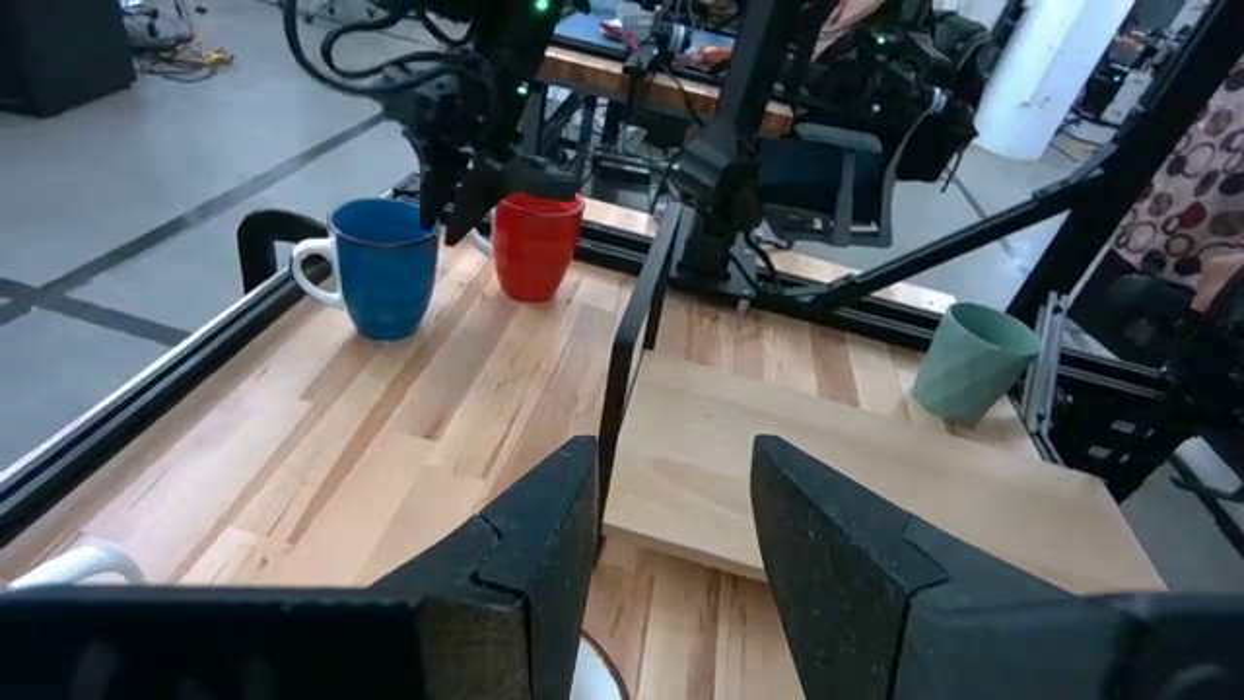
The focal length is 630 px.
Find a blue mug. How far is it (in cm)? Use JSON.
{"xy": [378, 245], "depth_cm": 49.1}
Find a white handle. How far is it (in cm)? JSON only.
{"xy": [317, 245], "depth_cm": 51.0}
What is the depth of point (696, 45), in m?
1.694
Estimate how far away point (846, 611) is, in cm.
7.2
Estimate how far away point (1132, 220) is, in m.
2.638
